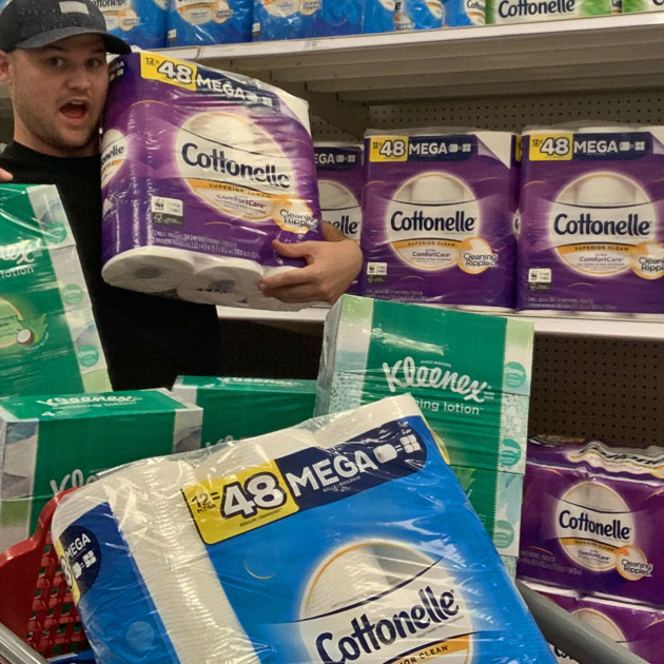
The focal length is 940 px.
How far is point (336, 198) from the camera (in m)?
2.279
